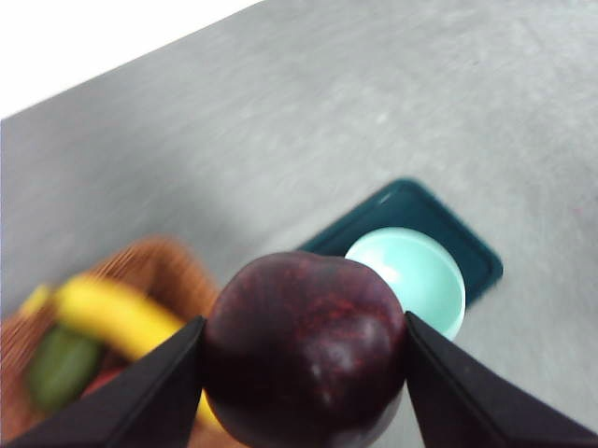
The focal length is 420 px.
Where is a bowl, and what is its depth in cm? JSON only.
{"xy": [416, 276], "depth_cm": 44.6}
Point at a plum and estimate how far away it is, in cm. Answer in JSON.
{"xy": [304, 358], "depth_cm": 9.0}
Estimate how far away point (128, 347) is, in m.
0.353
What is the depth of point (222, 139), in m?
0.534
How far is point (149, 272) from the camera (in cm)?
40.6
